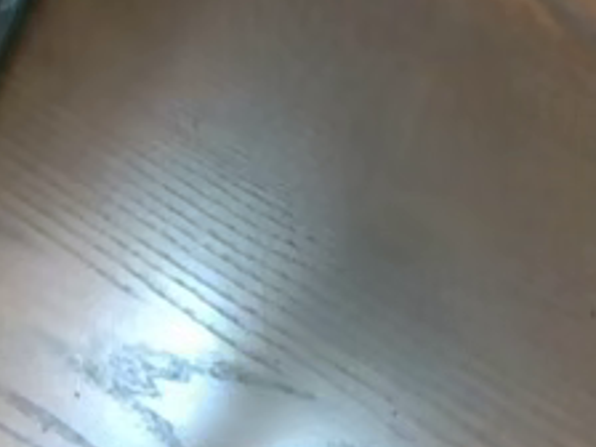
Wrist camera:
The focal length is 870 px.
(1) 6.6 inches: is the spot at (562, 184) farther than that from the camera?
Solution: Yes.
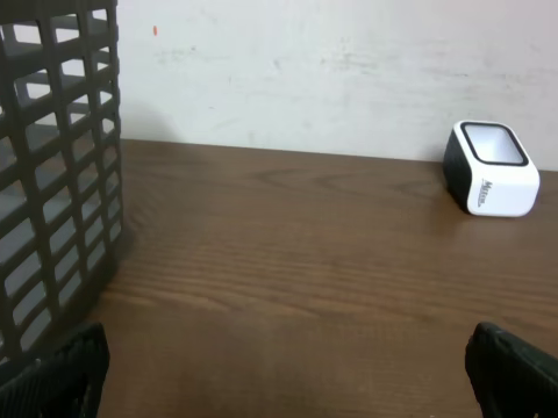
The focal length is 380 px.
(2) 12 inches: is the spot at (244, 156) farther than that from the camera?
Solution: Yes.
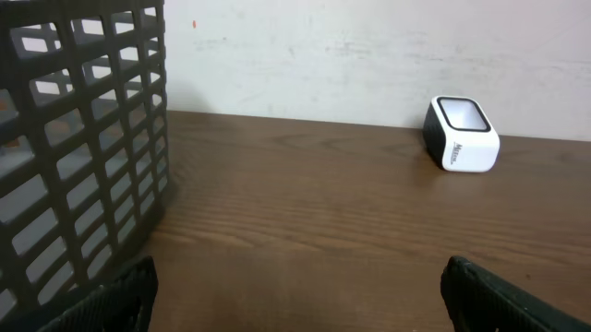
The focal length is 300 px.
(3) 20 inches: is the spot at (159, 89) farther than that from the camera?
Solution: No.
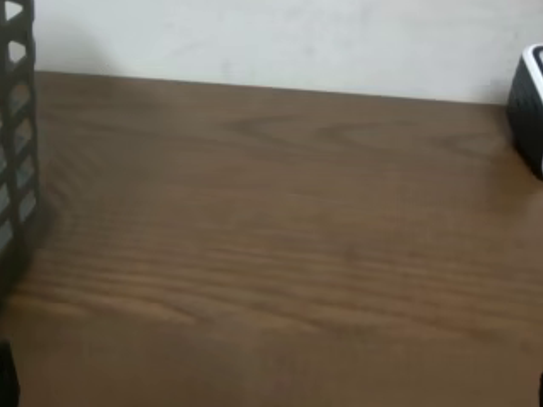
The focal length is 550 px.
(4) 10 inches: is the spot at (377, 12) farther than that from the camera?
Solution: Yes.
